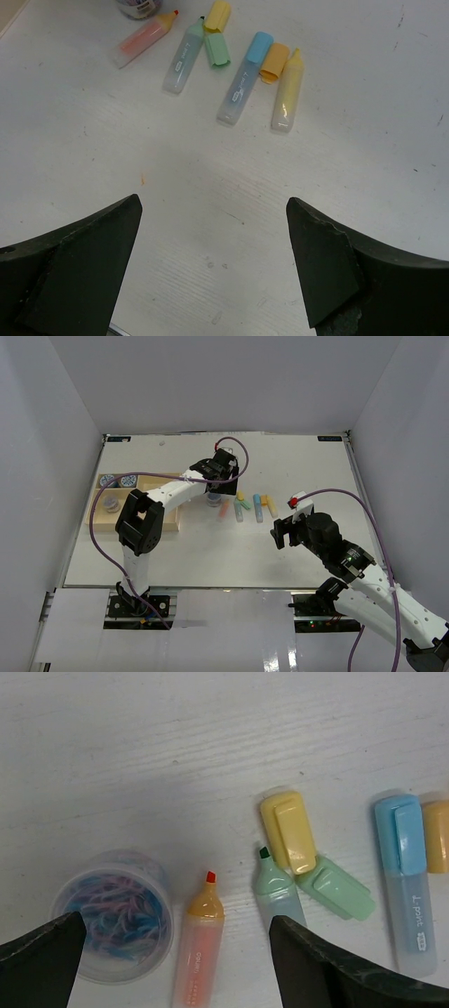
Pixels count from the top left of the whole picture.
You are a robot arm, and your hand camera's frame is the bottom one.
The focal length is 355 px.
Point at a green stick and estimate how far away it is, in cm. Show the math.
Position in the image: (276, 893)
Endpoints: (256, 894), (294, 883)
Apparent span = √((294 - 256)² + (894 - 883)²) = 40 px
True span ≈ 2.3 cm
Distance = focal length · true span / apparent span = 355 · 2.3 / 40 = 20.4 cm
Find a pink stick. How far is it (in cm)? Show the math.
Position in the image: (198, 951)
Endpoints: (180, 946), (218, 952)
Apparent span = √((218 - 180)² + (952 - 946)²) = 38 px
True span ≈ 2.4 cm
Distance = focal length · true span / apparent span = 355 · 2.4 / 38 = 22.4 cm
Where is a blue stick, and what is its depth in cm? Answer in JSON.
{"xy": [405, 884], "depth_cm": 20.8}
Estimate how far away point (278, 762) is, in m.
0.199
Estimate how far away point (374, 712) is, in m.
0.194
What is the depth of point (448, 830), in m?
0.197
